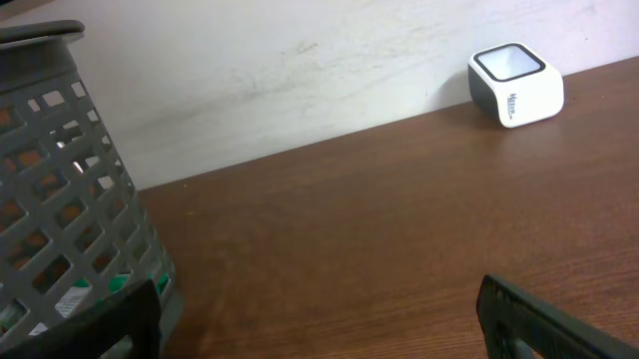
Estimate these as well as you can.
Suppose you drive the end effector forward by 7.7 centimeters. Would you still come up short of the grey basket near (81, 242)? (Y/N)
Y.
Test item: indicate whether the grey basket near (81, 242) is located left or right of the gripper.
Left.
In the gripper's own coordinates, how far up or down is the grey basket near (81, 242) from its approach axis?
7.5 centimeters down.
